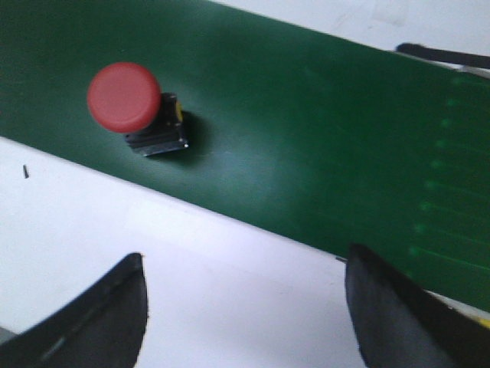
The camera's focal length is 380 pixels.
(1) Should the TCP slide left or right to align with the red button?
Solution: left
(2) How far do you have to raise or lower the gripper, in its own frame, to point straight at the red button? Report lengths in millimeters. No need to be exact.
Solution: 40 mm up
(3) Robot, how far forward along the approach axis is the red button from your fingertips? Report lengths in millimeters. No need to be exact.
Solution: 99 mm
